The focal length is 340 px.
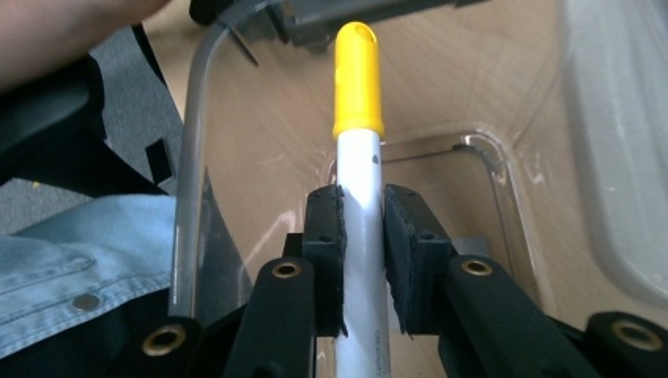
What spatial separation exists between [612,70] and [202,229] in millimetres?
248

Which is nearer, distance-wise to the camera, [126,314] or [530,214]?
[530,214]

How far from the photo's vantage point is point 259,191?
0.260m

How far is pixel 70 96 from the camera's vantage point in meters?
0.293

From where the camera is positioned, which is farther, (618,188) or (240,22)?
(618,188)

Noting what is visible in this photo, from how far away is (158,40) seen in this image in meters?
0.333

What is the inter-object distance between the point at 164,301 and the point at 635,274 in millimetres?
307

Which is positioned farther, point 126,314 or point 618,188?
point 126,314

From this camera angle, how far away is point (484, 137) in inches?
8.91

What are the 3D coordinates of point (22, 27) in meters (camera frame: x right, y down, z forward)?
(-0.235, -0.122, 0.258)

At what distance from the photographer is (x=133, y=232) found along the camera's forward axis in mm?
349

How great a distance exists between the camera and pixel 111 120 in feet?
3.723

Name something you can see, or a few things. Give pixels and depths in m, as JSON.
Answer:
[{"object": "yellow cap", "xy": [358, 77], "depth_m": 0.102}]

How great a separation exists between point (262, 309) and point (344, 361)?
0.036 m

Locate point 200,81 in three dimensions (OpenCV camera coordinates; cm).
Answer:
(-5.2, -4.2, 13.4)

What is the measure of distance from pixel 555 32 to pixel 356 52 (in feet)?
0.669

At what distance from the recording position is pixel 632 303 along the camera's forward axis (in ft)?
0.598

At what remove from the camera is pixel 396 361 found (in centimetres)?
20.4
